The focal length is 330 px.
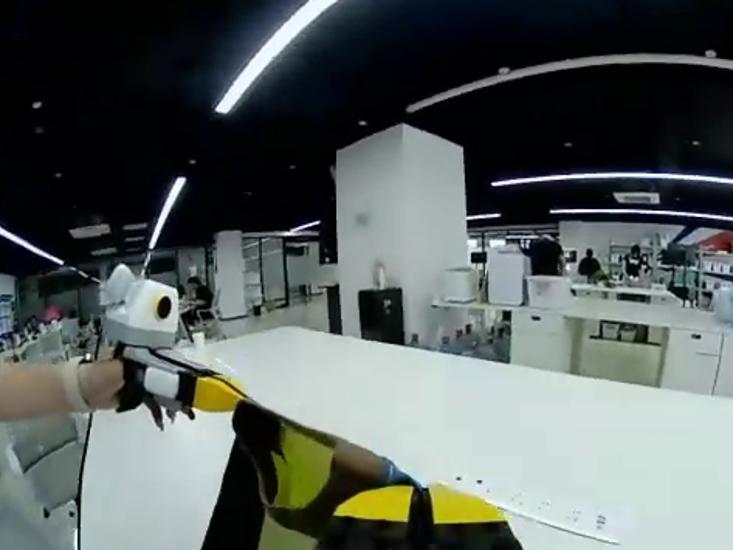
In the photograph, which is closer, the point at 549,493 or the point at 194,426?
the point at 549,493

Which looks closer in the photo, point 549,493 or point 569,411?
point 549,493

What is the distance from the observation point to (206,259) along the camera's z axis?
5.966 m

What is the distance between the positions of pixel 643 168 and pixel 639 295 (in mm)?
1858

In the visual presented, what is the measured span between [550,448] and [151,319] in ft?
2.051

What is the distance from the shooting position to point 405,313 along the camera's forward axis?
2.864 metres

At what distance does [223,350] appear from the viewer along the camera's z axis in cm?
145.1

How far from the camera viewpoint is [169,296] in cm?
28.9

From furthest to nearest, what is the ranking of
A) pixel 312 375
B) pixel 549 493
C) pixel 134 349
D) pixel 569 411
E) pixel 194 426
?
1. pixel 312 375
2. pixel 194 426
3. pixel 569 411
4. pixel 549 493
5. pixel 134 349

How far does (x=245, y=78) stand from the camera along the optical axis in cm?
192.6

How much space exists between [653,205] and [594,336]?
10.779 ft

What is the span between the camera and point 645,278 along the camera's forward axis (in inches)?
159.46

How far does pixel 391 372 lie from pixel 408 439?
1.398ft

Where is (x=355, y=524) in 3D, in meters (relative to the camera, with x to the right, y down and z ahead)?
(-0.006, 0.068, 0.071)

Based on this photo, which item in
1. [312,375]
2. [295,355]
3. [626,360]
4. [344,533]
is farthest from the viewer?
[626,360]

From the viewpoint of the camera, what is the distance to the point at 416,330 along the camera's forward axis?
287.4 centimetres

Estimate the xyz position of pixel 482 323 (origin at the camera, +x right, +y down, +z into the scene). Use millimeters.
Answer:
(1175, 473, 3142)

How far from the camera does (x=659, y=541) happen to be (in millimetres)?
164

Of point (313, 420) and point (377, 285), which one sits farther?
point (377, 285)

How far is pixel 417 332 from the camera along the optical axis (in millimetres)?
2880

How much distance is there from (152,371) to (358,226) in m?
3.111

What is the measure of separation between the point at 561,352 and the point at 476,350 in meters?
0.851

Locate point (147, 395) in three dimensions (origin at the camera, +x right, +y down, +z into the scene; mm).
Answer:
(-213, 100, 245)
